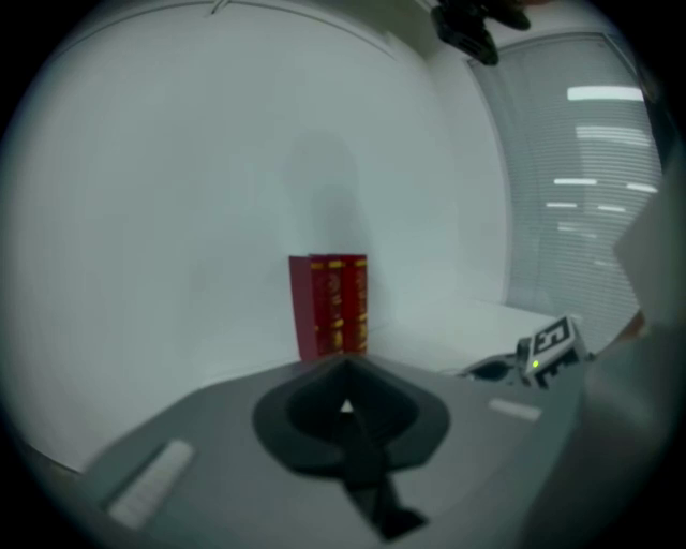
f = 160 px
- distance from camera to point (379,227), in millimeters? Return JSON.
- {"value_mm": 498}
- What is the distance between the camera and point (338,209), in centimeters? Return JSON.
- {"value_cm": 41.5}
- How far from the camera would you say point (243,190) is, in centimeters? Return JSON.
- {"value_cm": 29.2}
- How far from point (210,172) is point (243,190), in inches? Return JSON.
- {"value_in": 3.4}
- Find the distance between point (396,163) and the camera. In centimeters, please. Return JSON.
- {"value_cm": 50.4}
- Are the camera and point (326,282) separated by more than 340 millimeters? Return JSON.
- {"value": false}
